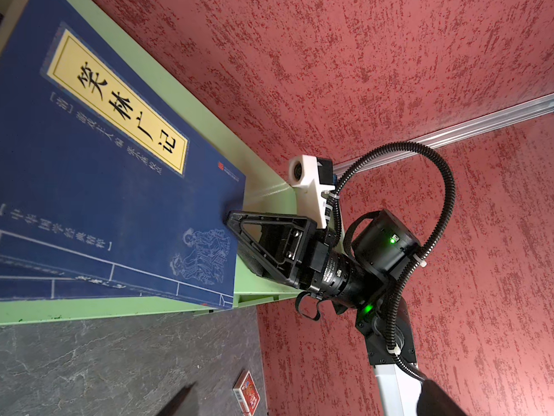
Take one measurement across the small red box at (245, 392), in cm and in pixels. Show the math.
Real span ≈ 9.6 cm
Endpoints: (239, 376), (254, 413)
Span in pixels = √((254 - 239)² + (413 - 376)²) = 40 px
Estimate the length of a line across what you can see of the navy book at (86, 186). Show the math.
Real span ≈ 13.6 cm
Endpoints: (67, 277), (115, 52)
Span in pixels = √((115 - 67)² + (277 - 52)²) = 230 px
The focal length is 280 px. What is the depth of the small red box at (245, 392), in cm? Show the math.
Depth = focal length · real span / span in pixels = 280 · 9.6 / 40 = 67.2 cm
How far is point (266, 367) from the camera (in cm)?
91.7
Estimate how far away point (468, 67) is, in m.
0.578
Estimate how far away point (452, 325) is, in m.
0.768
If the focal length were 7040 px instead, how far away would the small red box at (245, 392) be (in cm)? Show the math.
Depth = focal length · real span / span in pixels = 7040 · 9.6 / 40 = 1689.6 cm
